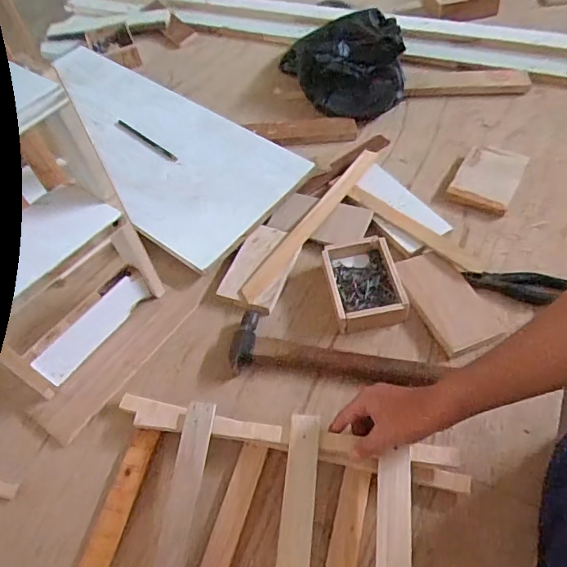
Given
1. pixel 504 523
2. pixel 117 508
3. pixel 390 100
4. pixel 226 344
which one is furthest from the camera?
pixel 390 100

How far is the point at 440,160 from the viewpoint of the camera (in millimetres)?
877

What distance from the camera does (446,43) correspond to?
106.1 centimetres

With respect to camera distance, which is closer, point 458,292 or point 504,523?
point 504,523

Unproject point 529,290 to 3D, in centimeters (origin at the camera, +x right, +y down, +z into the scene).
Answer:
(34.2, 1.0, 68.6)

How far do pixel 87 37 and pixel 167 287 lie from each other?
844mm

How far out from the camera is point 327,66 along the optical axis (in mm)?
975

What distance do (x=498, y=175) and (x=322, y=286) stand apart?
0.360 meters

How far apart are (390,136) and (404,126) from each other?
0.035 m

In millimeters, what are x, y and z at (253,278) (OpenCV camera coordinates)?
(-45, -8, 748)

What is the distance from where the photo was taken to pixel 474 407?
0.481 metres

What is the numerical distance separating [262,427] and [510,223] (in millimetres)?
501

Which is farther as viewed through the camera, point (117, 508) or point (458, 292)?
point (458, 292)

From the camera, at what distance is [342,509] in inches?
21.91

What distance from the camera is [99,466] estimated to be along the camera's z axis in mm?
640

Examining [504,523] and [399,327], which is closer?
[504,523]

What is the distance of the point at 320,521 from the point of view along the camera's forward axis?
550mm

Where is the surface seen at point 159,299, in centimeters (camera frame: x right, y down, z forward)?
(-18.8, 2.4, 74.9)

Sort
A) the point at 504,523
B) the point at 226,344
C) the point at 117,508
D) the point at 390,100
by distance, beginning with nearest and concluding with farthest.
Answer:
the point at 504,523
the point at 117,508
the point at 226,344
the point at 390,100

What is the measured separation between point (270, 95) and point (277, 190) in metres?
0.343

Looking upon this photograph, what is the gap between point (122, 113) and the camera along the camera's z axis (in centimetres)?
96.3

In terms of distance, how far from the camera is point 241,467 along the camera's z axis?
58.4 centimetres

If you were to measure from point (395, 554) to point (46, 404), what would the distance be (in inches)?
18.72
